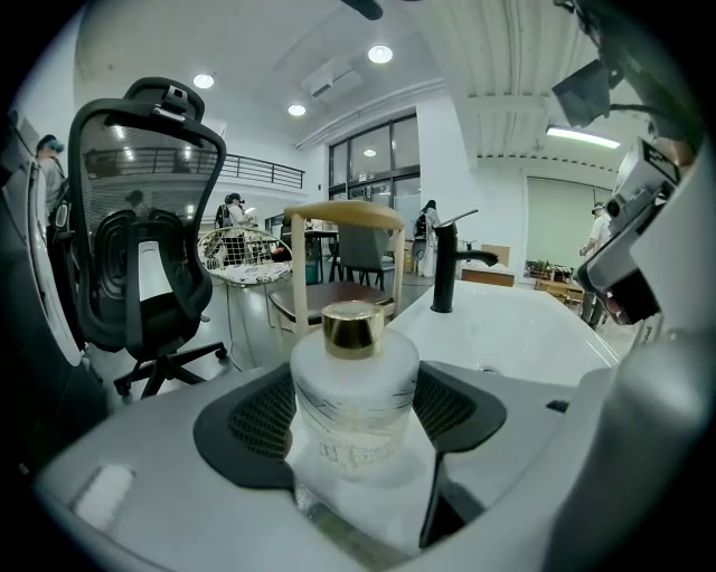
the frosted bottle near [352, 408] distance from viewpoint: 0.06 meters.
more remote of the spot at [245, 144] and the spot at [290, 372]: The spot at [245, 144].
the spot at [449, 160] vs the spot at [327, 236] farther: The spot at [449, 160].
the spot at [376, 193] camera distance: 4.45 meters.
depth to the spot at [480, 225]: 2.94 meters.
